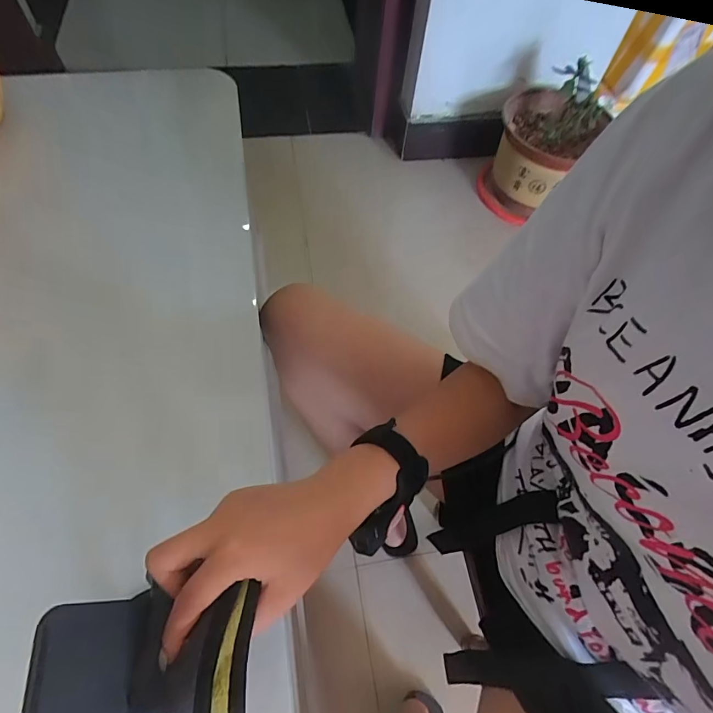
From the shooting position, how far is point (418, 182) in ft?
4.497

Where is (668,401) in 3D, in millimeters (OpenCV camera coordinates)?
(166, 24, 232)

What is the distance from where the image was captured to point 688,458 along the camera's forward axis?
0.735ft

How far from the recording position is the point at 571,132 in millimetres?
1138

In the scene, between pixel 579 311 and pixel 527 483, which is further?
pixel 527 483

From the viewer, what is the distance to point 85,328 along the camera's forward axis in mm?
505

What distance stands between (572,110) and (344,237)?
742mm

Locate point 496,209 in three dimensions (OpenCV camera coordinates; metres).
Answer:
(0.390, -0.410, 1.216)

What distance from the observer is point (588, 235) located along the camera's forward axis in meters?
0.261

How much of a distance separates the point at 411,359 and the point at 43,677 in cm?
45.6

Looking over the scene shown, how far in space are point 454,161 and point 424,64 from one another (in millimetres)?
281

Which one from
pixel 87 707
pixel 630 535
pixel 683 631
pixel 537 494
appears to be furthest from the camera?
pixel 537 494

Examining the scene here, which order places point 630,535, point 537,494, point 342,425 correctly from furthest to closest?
point 342,425
point 537,494
point 630,535

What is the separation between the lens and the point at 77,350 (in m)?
0.512

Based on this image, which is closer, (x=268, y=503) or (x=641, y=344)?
(x=641, y=344)

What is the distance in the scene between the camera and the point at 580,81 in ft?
3.391

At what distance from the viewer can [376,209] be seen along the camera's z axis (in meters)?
1.449

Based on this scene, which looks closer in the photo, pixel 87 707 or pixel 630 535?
pixel 87 707

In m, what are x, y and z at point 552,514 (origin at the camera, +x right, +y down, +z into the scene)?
(0.179, 0.144, 0.397)

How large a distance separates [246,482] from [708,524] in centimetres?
53.2

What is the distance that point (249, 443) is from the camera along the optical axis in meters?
0.630

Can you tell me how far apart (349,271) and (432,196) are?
0.382 m

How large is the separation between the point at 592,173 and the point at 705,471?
6.82 inches
